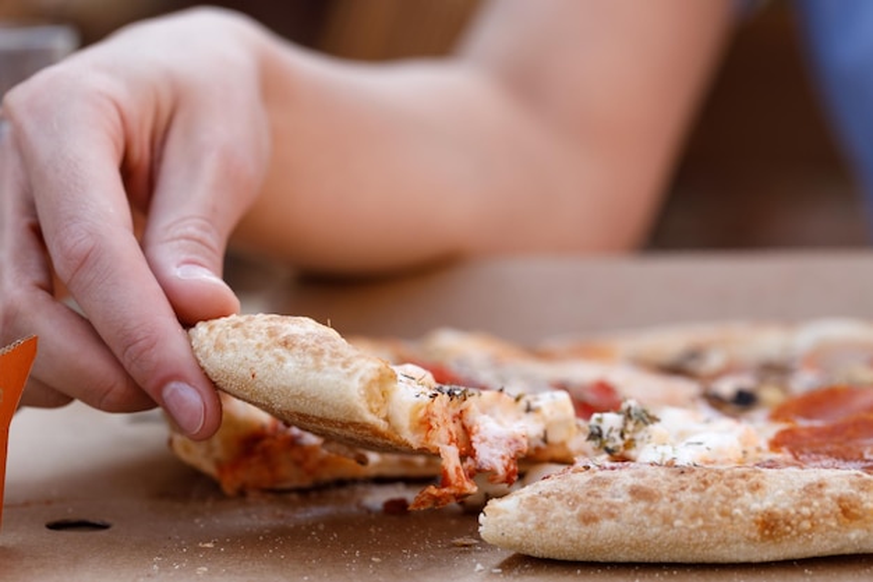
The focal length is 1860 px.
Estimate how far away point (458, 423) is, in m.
0.508
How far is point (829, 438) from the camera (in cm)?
55.5
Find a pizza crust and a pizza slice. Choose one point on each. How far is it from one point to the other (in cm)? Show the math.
Pizza crust: at (301, 376), depth ≈ 47.7 cm
Pizza slice: at (385, 401), depth ≈ 48.0 cm
Difference in the image plane ≈ 2.2 cm
Depth difference = 48.0 - 47.7 = 0.3 cm
Total distance = √(difference in the image plane² + depth difference²) = √(2.2² + 0.3²) = 2.2 cm
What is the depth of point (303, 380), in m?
0.477
